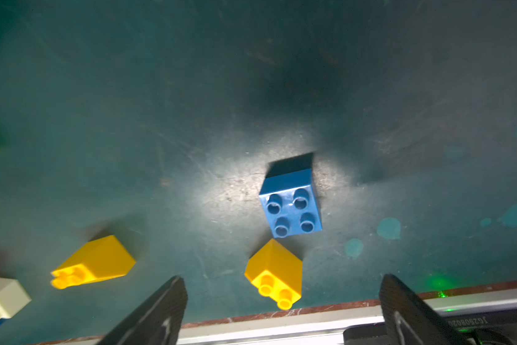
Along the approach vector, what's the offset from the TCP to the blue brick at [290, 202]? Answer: 4.1 cm.
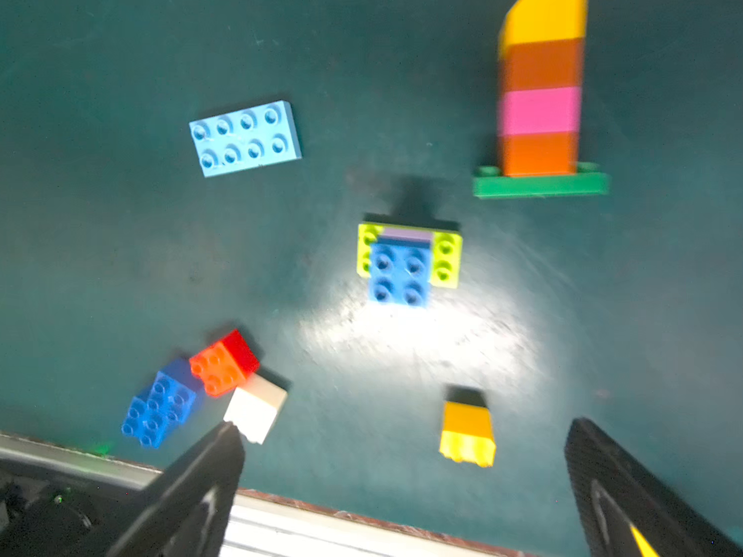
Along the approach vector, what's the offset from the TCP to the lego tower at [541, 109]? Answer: 11.3 cm.
